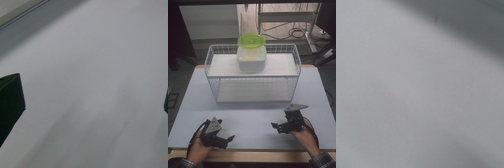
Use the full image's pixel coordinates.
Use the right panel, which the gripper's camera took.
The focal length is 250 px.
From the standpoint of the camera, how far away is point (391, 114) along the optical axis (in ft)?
0.503

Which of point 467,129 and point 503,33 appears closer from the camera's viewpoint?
point 467,129

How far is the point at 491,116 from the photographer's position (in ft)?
0.480

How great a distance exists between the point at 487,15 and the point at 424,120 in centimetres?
9.5

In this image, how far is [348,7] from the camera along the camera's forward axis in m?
0.209

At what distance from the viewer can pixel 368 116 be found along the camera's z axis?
15.4 centimetres

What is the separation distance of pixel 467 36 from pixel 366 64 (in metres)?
0.075

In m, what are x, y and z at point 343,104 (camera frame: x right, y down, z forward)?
(-0.050, 0.013, 0.161)

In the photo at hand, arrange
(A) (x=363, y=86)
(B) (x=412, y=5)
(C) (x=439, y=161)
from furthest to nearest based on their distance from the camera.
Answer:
(B) (x=412, y=5) → (A) (x=363, y=86) → (C) (x=439, y=161)

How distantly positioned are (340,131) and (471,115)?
8.0 cm

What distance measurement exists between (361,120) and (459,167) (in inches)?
2.54

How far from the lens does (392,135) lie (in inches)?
5.77

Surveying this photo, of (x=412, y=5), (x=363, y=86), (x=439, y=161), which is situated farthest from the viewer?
(x=412, y=5)

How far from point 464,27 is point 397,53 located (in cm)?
5.3

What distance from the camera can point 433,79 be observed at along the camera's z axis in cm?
16.3

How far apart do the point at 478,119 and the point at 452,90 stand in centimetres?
2.4

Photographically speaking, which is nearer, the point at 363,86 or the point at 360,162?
the point at 360,162

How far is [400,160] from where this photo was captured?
13.8 cm

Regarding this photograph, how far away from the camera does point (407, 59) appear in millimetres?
174

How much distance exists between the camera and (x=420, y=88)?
0.161 meters

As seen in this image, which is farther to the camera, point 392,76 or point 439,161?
point 392,76

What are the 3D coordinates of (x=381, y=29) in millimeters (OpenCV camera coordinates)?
(-30, -42, 192)

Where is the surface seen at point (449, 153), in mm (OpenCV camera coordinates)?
(16, 38, 138)
